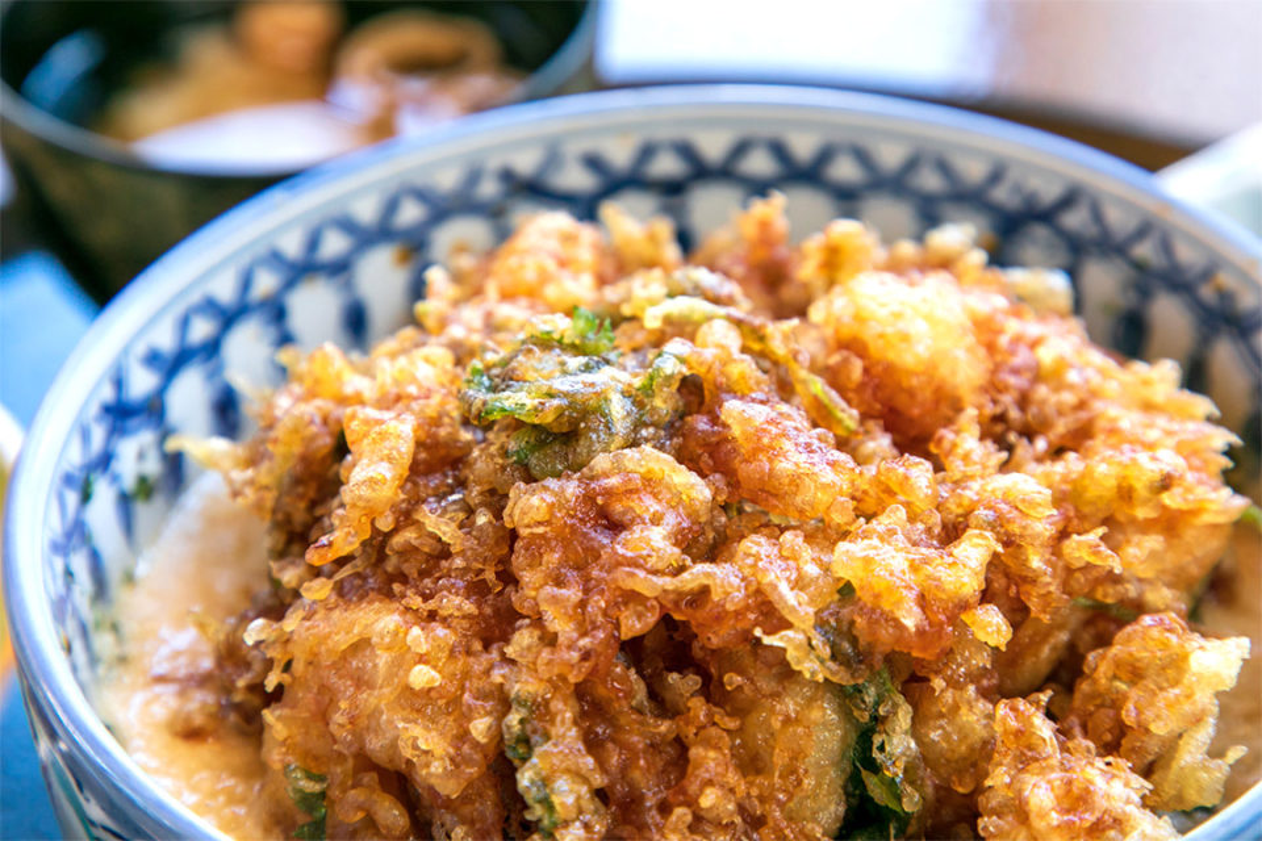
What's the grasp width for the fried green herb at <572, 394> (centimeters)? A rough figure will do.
Just about 2 cm.
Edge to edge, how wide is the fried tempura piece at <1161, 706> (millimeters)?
It measures about 23 mm.
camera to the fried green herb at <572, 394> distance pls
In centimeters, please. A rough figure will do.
I'd say 24 cm.
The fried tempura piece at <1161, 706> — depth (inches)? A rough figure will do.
Estimated at 9 in.
